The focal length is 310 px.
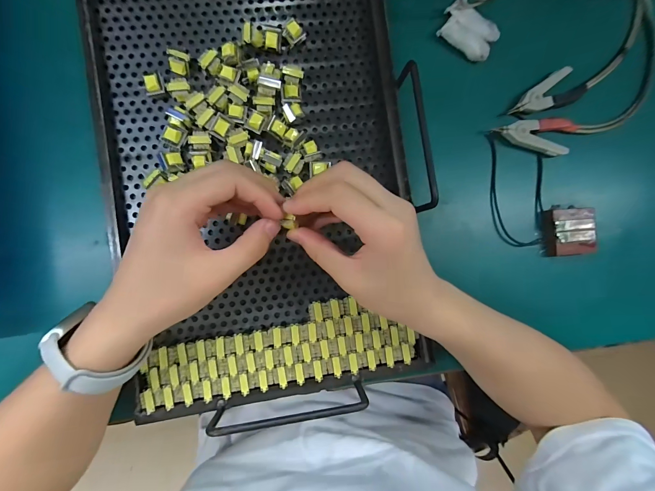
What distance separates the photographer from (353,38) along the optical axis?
0.305 m

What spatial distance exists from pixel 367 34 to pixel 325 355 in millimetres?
313

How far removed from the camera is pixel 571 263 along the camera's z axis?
0.372 metres

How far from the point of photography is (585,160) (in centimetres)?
42.0

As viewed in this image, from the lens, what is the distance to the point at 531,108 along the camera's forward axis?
1.031ft

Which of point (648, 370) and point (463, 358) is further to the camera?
point (648, 370)

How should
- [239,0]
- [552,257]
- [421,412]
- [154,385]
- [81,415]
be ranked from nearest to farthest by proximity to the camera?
[81,415]
[154,385]
[239,0]
[552,257]
[421,412]

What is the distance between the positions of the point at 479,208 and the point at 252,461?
0.380m

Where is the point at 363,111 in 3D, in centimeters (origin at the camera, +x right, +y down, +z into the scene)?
(3.6, -13.3, 30.7)

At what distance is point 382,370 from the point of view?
28.7 centimetres

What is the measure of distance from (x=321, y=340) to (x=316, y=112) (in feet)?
0.717

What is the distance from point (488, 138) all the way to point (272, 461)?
0.427 metres

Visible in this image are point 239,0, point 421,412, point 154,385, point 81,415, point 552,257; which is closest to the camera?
point 81,415

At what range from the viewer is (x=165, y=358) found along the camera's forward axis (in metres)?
0.271

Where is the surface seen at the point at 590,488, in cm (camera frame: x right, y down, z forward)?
(19.0, 17.6, 22.4)

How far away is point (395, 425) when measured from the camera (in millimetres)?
402

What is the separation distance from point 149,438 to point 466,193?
0.605 m

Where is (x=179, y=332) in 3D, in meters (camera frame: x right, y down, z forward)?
(-0.137, 0.081, 0.287)

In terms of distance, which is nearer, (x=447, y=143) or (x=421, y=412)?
(x=447, y=143)

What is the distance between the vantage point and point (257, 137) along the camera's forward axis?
29.6 centimetres

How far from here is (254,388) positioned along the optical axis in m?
0.277

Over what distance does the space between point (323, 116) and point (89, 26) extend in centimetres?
22.0

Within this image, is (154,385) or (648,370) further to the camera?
(648,370)
